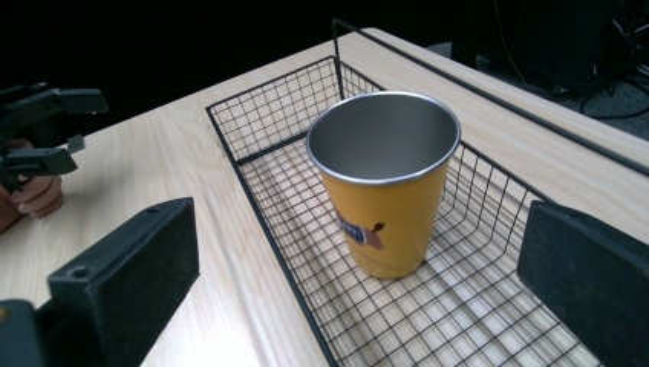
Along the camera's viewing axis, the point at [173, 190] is 36.5 centimeters out.
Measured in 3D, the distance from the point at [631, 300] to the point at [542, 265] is 2.1 centimeters.
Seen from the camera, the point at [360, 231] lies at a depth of 20.1 centimeters.
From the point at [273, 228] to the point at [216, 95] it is 29.8 centimeters.
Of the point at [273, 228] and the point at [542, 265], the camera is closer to the point at [542, 265].
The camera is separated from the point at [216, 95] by 51.2 centimeters.
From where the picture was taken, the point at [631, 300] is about 6.1 centimeters away.
